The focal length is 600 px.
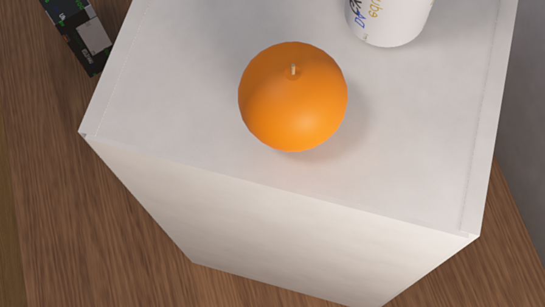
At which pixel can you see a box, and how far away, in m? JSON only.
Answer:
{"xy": [81, 32], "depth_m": 0.909}

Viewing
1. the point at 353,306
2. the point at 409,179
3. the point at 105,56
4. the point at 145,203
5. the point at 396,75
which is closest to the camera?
the point at 409,179

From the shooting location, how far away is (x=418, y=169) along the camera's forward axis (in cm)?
41.3

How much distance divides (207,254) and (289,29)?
0.416m

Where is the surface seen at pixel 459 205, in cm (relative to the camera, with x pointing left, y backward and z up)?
(-12.6, -40.4, -3.5)

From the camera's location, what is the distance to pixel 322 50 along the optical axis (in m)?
0.385

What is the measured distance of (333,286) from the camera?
0.744 metres

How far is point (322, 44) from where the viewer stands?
0.449 meters

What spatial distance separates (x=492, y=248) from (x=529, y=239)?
5.9cm

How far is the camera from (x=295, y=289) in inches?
34.20

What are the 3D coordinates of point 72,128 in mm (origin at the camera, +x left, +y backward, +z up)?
(330, -987, 42)

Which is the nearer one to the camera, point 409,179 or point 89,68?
point 409,179

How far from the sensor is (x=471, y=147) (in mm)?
418

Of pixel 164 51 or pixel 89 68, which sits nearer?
pixel 164 51

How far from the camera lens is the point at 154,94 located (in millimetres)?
438

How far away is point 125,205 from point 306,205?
571mm

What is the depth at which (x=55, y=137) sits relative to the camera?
98.2cm

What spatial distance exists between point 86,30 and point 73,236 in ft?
1.038
